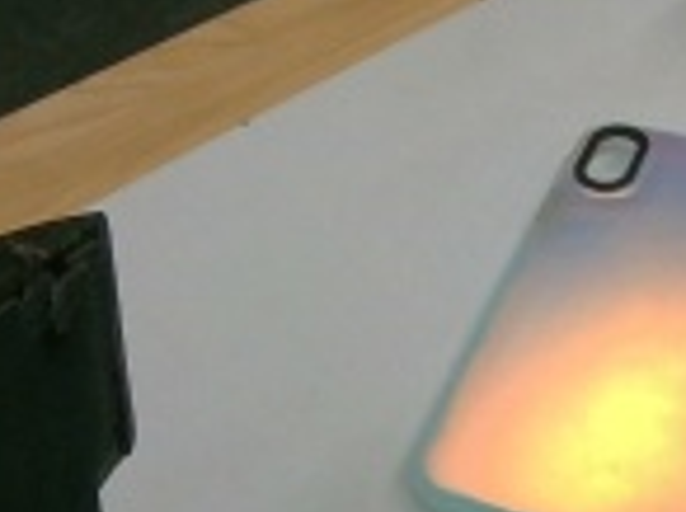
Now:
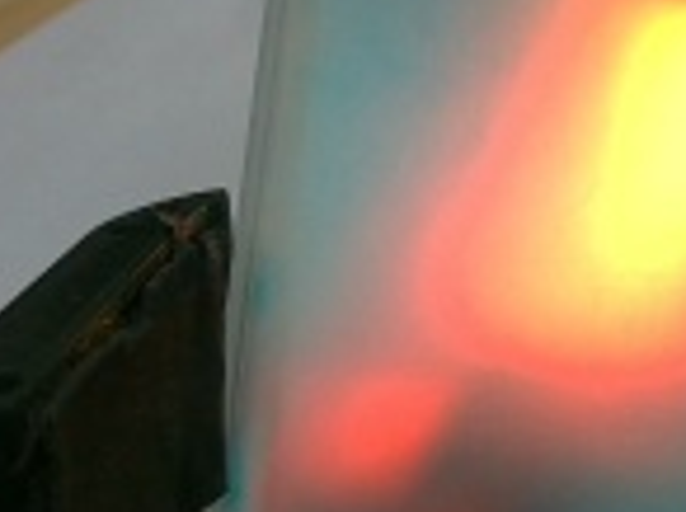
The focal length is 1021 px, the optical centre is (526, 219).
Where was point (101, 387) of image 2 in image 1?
on the gripper
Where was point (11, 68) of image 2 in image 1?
[409, 62]
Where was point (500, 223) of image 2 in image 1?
out of view
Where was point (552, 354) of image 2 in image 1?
out of view
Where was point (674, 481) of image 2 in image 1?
out of view
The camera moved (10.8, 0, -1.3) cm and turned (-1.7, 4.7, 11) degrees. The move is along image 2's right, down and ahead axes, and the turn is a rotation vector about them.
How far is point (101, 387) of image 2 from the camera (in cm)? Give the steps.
Match in image 1: it moves with the camera, so can't triangulate
Estimated depth ≈ 6.7 cm
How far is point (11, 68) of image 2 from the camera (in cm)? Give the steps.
Match in image 1: (409, 62)
Lens distortion: small
Without the rotation = (409, 62) rotated by (1.7, -4.7, -11) degrees = (291, 62)
Shift in x = 291 - 11 = 280 px
Pixels from centre = 291 - 526 = -235 px
Depth = (focal length · move right - pixels from centre · move ahead) / shift = (1021 · 10.8 - (-235) · (-1.3)) / 280 = (11026.8 - 305.5) / 280 = 10721.3 / 280 = 38.3 cm
